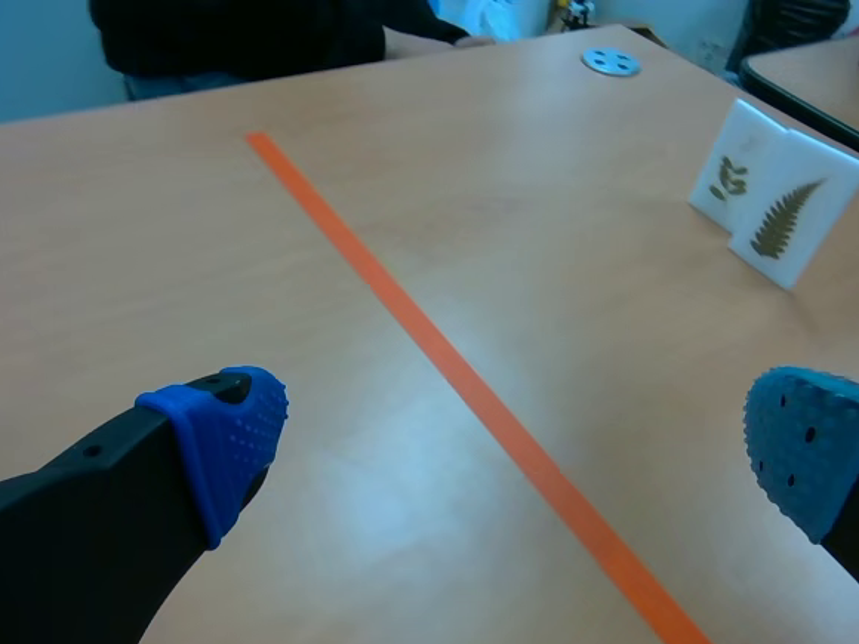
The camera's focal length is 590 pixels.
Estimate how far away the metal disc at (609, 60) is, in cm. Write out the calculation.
Actual size ≈ 7.1 cm
Opposite edges: (582, 57), (641, 65)
Size in pixels = √((641 − 582)² + (65 − 57)²) = 60 px
Depth = focal length × actual size ÷ size in pixels = 590 × 7.1 ÷ 60 = 69.8 cm
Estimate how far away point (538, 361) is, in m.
0.373
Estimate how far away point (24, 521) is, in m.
0.060
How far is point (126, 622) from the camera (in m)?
0.076
